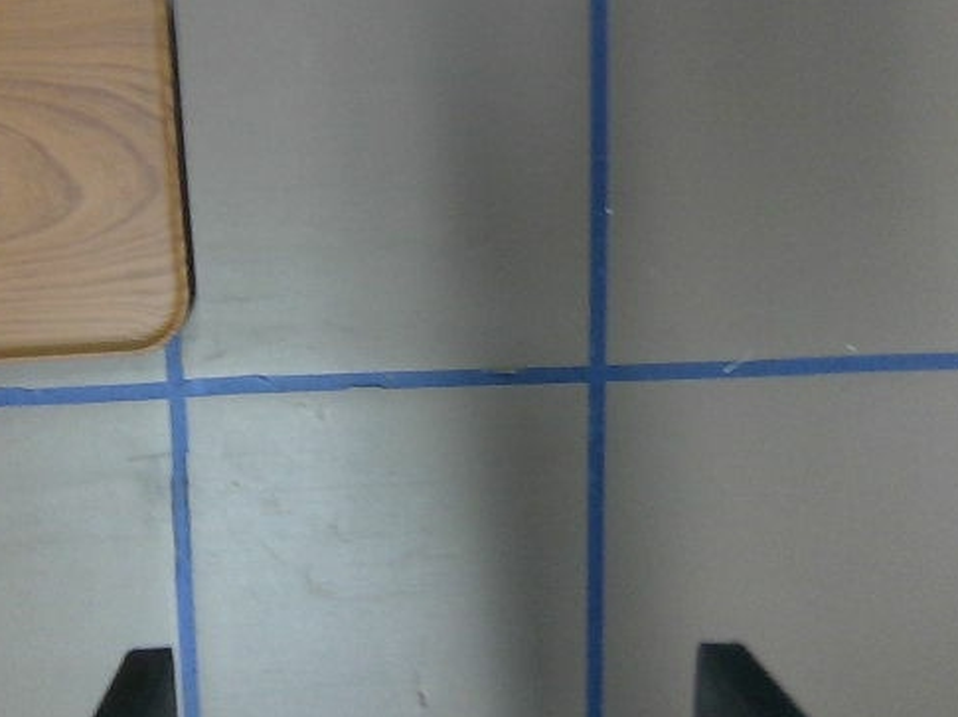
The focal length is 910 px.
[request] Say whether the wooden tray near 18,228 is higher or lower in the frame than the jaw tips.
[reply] Higher
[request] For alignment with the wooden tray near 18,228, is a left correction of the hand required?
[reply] Yes
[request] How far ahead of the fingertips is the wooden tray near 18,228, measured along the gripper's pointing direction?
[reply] About 364 mm
